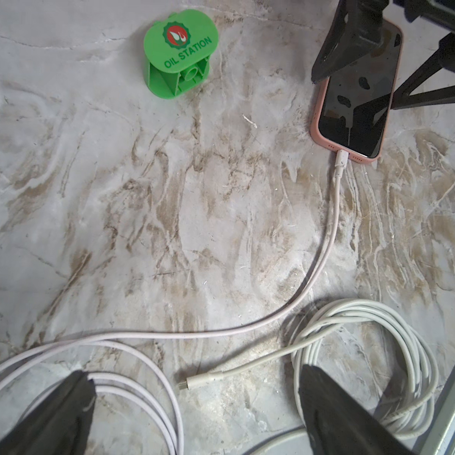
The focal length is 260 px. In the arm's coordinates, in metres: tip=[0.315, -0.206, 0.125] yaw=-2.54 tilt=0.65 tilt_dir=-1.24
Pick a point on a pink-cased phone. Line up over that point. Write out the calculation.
Pink-cased phone: pixel (319, 138)
Spot straight below the gripper: (168, 325)
Gap right in the picture ≈ 0.140 m
Gap up in the picture ≈ 0.158 m
Picture right, in the arm's axes = (cos(yaw), sin(yaw)) = (cos(-2.54), sin(-2.54)) = (-0.824, -0.566)
Picture up, in the arm's axes = (-sin(yaw), cos(yaw)) = (0.566, -0.824)
Move = gap right · picture right + gap up · picture up = 0.140 · (-0.824, -0.566) + 0.158 · (0.566, -0.824) = (-0.026, -0.209) m
Target = tip + move = (0.315, -0.206) + (-0.026, -0.209) = (0.289, -0.415) m
Length of the move = √((-0.026)² + (-0.209)²) = 0.211 m
Lined up to begin with (within 0.02 m)? 0.211 ≥ 0.02, so no
